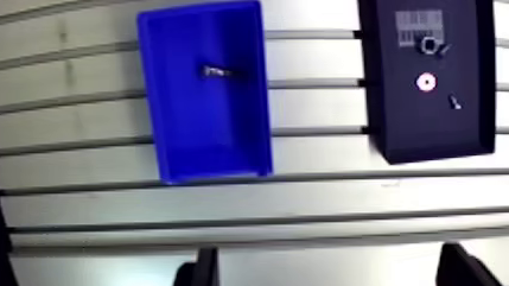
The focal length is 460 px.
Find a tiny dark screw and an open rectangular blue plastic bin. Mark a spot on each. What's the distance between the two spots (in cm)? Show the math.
Tiny dark screw: pixel (453, 100), depth ≈ 43.4 cm
Open rectangular blue plastic bin: pixel (205, 154), depth ≈ 45.5 cm
Gap across the image ≈ 26.4 cm
Depth gap = 45.5 - 43.4 = 2.1 cm
Distance = √(gap across the image² + depth gap²) = √(26.4² + 2.1²) = 26.5 cm
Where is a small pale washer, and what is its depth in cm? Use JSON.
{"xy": [422, 82], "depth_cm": 42.9}
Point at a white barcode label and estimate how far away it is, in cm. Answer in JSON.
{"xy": [417, 25], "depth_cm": 40.7}
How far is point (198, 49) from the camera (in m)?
0.42
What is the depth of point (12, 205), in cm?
49.6
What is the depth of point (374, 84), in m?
0.43
